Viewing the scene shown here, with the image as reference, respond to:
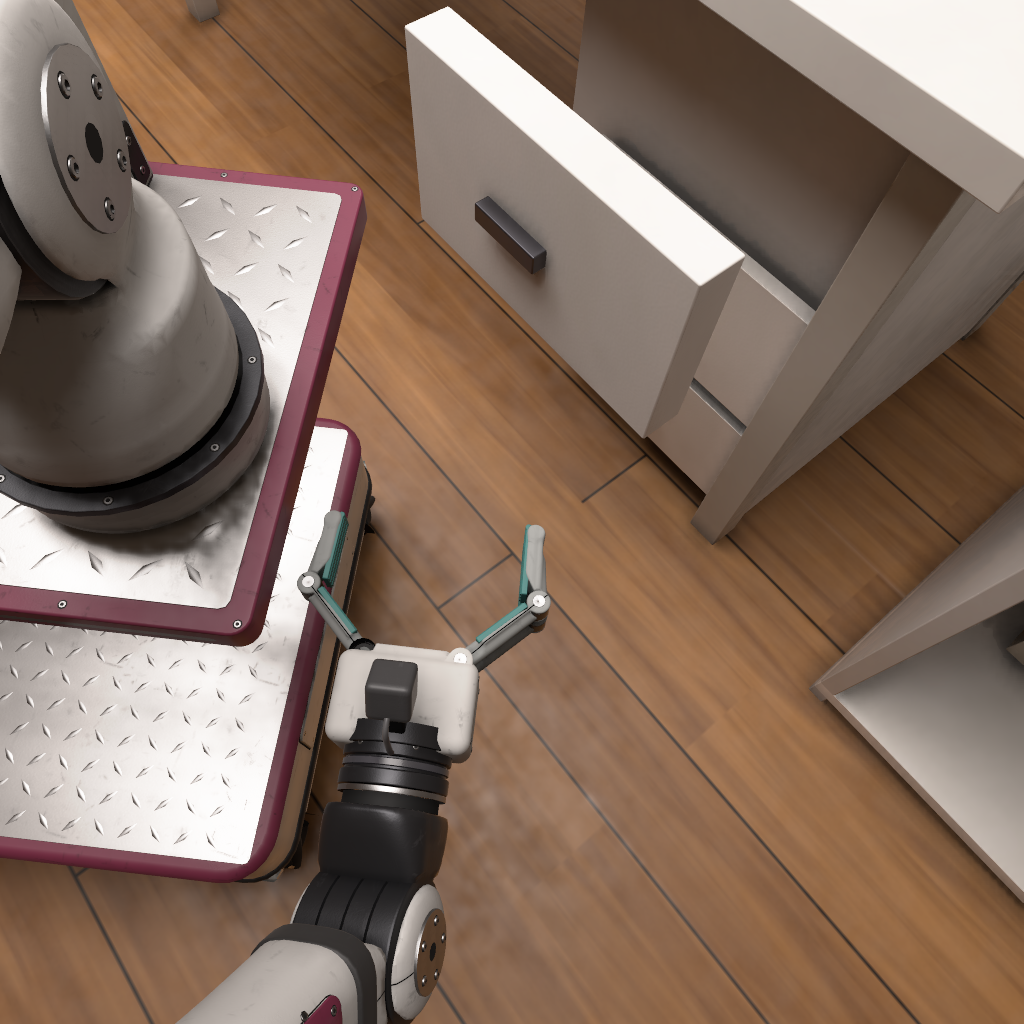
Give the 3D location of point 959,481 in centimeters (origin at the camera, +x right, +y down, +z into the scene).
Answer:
(72.6, -5.0, 123.5)

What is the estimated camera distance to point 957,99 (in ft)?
1.604

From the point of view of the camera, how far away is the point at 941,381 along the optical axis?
51.94 inches

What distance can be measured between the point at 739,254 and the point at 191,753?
69.9cm

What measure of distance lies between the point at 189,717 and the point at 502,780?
41.4 centimetres

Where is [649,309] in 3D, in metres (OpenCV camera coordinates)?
(0.102, -0.151, 0.566)

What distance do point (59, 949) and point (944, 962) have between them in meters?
1.078

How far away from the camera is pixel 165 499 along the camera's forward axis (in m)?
0.420

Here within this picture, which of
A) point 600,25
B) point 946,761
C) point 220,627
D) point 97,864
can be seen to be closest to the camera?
point 220,627

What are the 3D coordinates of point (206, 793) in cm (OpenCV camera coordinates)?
(-30.9, 28.5, 77.0)

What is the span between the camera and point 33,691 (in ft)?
2.646

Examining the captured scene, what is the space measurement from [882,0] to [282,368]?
487 mm

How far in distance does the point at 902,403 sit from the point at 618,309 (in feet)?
2.983

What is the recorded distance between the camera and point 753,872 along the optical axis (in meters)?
0.976

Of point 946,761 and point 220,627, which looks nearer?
point 220,627

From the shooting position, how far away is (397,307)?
52.95 inches

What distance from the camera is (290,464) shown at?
1.524 feet

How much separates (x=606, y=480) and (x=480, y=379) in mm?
278

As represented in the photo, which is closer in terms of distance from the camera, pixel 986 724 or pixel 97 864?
pixel 97 864

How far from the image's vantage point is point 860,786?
102.6 cm

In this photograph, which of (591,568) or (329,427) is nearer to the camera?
(329,427)

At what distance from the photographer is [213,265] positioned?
52.7 cm

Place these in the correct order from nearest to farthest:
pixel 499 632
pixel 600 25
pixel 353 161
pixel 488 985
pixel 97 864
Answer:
pixel 499 632 < pixel 97 864 < pixel 600 25 < pixel 488 985 < pixel 353 161
